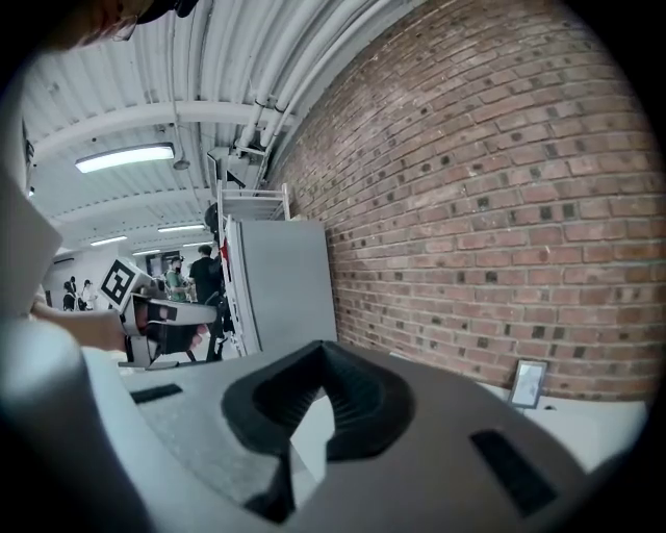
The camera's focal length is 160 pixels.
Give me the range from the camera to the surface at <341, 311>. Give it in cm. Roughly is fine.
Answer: 104
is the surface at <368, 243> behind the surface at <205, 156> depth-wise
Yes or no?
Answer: no
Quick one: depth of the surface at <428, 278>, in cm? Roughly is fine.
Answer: 56
